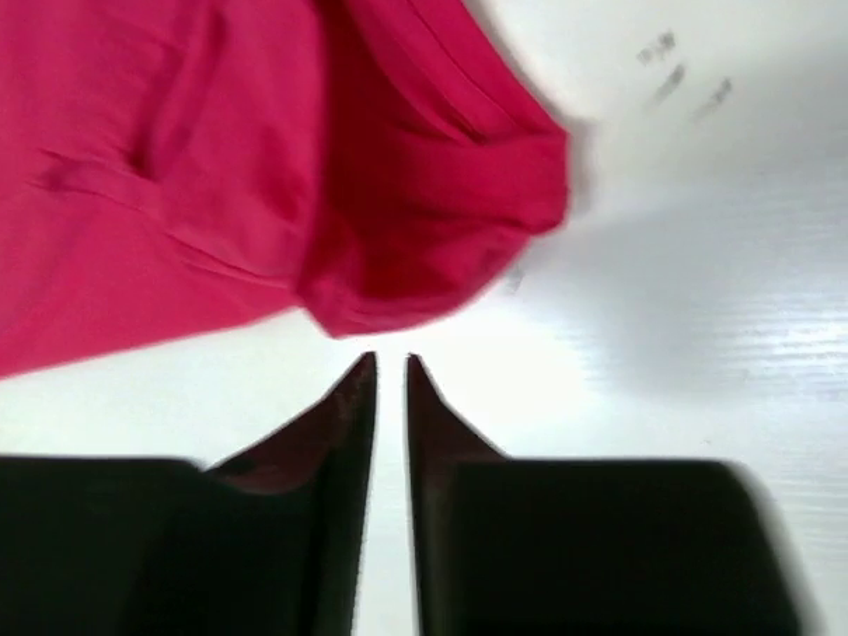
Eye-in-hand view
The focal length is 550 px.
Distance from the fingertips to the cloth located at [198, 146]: 138 mm.
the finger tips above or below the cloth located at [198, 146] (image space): Below.
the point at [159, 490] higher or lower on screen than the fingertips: Lower.
